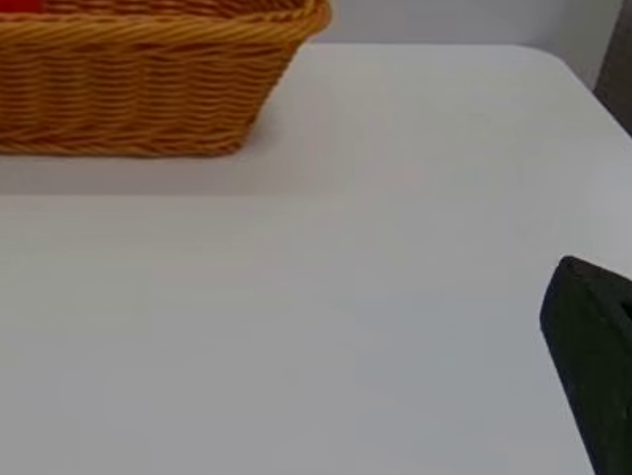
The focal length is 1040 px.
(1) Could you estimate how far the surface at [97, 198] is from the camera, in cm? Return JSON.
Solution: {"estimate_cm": 53}
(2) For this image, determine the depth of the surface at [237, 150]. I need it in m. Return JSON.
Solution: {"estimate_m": 0.59}
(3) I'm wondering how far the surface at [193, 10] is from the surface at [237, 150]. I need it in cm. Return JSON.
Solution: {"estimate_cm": 13}
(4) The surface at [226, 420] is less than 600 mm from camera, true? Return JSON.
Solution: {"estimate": true}
